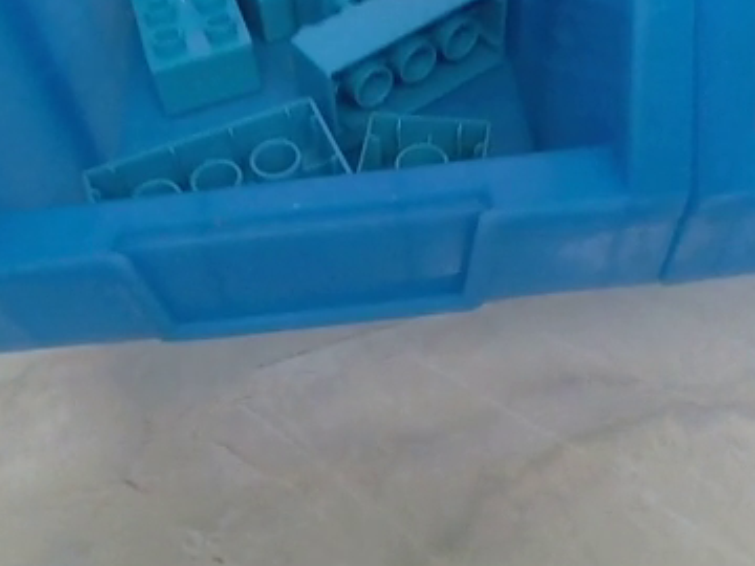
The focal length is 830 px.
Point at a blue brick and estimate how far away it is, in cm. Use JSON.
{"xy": [193, 34], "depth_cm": 25.1}
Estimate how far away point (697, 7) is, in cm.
14.5
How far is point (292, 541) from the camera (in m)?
0.18
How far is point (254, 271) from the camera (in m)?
0.17
